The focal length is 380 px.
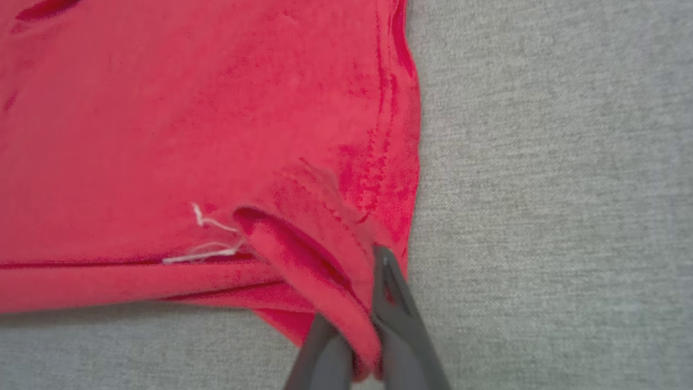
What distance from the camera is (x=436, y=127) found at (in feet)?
0.44

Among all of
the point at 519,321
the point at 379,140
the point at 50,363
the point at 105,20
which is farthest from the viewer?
the point at 105,20

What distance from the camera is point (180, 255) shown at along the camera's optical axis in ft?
0.47

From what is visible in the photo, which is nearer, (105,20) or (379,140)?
(379,140)

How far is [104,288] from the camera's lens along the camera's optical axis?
14.5 cm

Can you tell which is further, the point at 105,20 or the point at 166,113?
the point at 105,20

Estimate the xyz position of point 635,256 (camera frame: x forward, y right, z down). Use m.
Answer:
(0.101, 0.080, 0.017)

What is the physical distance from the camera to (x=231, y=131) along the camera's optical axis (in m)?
0.16

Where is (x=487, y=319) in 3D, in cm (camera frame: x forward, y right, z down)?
(10.8, 4.1, 3.6)

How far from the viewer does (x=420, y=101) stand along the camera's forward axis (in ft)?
0.46

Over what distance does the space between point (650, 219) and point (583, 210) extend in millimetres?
17

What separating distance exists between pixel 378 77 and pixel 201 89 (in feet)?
0.27

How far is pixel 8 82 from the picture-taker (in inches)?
9.16

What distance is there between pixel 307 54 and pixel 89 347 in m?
0.15

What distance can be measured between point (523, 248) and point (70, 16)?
294 millimetres

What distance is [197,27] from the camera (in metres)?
0.19

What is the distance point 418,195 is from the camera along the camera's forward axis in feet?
0.42

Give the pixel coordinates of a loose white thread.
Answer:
[222,252]
